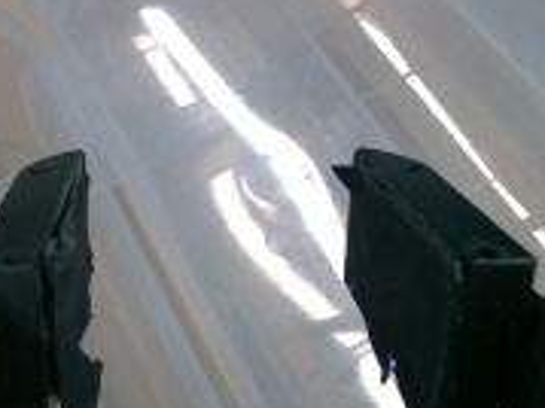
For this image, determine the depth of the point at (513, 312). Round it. about 3 in
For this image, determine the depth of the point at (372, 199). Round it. about 4 in
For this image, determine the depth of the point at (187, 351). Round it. about 12 in
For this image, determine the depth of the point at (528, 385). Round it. about 3 in
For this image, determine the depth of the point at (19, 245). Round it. about 3 in
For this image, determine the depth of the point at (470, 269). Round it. about 3 in
